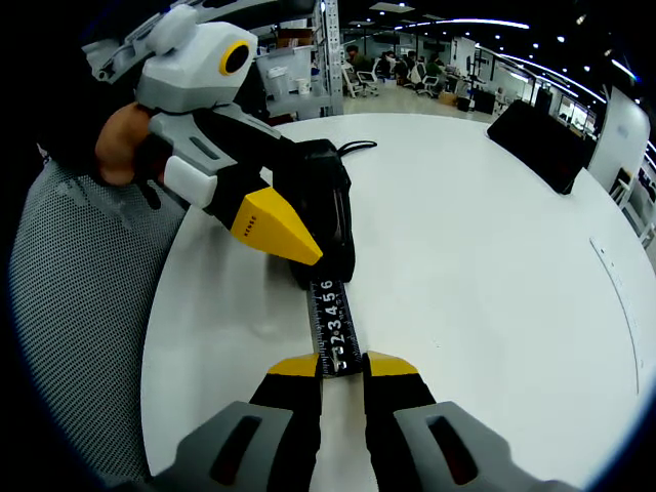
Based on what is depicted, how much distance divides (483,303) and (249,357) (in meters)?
0.175

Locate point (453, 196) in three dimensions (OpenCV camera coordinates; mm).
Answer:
(133, -62, 217)

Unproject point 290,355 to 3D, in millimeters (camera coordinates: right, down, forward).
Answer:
(-30, 68, 127)

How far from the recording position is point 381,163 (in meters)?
0.266

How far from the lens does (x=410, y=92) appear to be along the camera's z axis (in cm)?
358.5

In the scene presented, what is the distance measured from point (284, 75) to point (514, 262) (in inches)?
44.24

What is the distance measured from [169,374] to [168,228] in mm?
180

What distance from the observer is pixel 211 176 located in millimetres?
88

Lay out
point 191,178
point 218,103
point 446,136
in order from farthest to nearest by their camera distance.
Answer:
point 446,136
point 218,103
point 191,178

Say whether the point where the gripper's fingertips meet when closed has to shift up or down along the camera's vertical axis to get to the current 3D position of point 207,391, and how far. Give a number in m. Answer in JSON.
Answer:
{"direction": "down", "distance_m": 0.036}

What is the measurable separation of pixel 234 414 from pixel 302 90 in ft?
3.822

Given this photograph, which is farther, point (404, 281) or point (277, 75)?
point (277, 75)

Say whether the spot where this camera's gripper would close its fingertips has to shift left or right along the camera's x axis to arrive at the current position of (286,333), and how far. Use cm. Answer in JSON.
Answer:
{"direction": "left", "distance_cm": 3.8}

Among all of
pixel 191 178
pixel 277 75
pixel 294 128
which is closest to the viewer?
pixel 191 178

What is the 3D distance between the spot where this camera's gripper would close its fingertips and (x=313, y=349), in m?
0.019

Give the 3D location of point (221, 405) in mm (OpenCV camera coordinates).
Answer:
(-76, 103, 102)

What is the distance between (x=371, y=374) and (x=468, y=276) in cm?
12.1

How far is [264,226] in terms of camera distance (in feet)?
0.329

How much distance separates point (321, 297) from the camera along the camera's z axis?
13.5 cm

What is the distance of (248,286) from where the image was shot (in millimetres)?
162

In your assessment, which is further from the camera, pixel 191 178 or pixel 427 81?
pixel 427 81

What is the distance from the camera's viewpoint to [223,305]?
0.497 feet

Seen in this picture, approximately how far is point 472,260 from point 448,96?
4.547 m

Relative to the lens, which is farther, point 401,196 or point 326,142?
point 401,196

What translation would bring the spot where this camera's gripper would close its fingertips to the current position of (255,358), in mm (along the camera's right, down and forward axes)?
(-58, 10, 0)

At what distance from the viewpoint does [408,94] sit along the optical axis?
343.8cm

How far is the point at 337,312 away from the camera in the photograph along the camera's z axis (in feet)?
0.421
